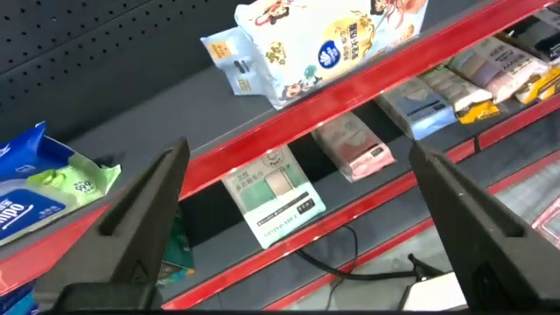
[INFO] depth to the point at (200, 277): 0.649 metres
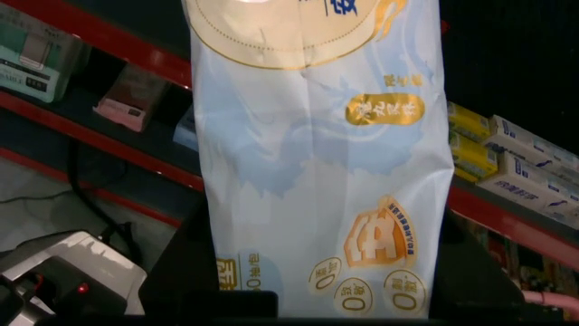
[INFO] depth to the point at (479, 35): 0.564 metres
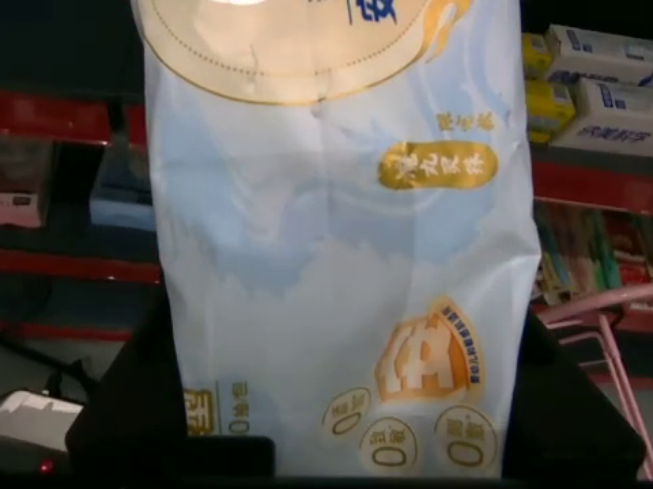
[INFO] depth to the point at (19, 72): 0.364 metres
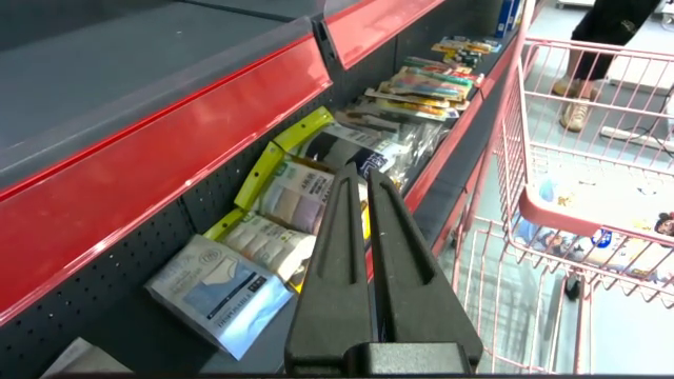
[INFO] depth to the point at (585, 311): 0.883 metres
